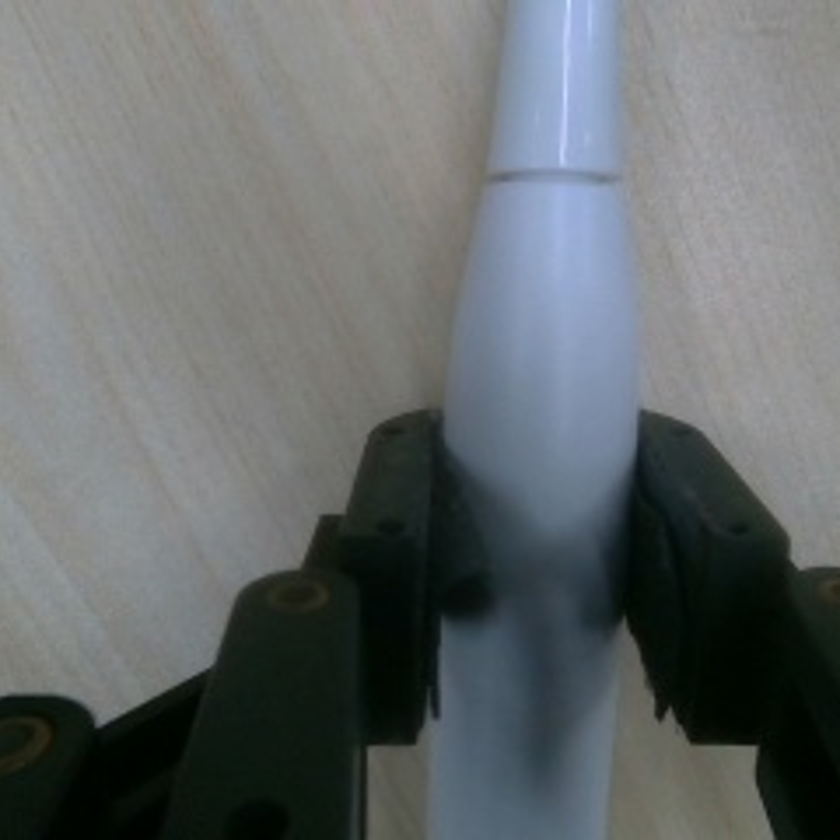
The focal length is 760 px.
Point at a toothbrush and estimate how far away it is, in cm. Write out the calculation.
Position in the image: (544, 330)
Endpoints: (445, 416), (633, 424)
Size in pixels = sqrt((633 - 445)**2 + (424 - 416)**2) = 188 px
True size ~ 2.1 cm
Distance from the camera = focal length * true size / size in pixels = 760 * 2.1 / 188 = 8.5 cm
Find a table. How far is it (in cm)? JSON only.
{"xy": [68, 264], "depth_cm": 10.6}
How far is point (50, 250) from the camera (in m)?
0.106
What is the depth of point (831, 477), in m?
0.112
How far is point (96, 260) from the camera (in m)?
0.106
